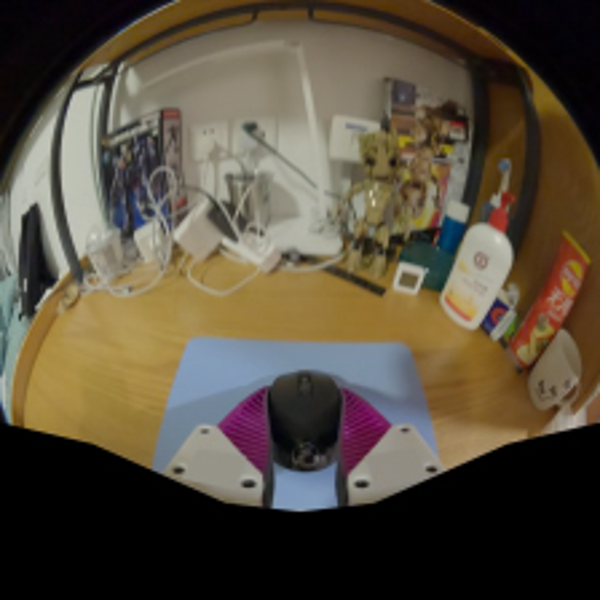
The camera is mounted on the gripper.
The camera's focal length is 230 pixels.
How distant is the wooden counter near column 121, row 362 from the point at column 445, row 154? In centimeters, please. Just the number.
63.0

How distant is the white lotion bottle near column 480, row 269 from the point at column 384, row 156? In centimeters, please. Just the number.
22.2

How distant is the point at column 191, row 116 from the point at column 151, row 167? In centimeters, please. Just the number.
14.1

